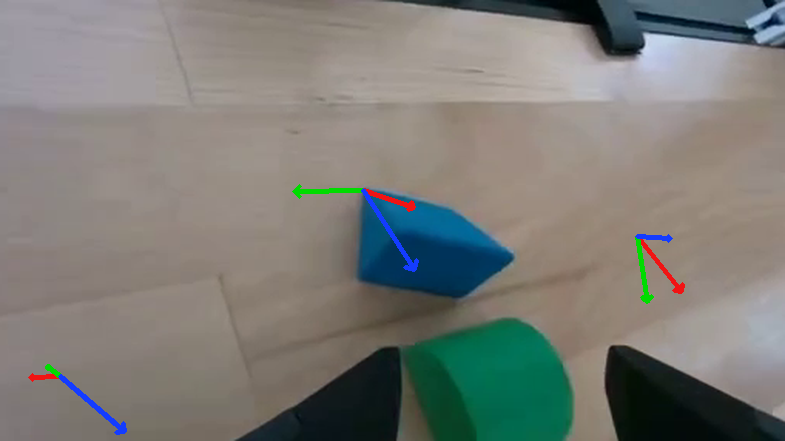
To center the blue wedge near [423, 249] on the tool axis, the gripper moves 1.8 cm left and 2.3 cm up.
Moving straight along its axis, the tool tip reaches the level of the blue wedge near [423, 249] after 1.2 cm.
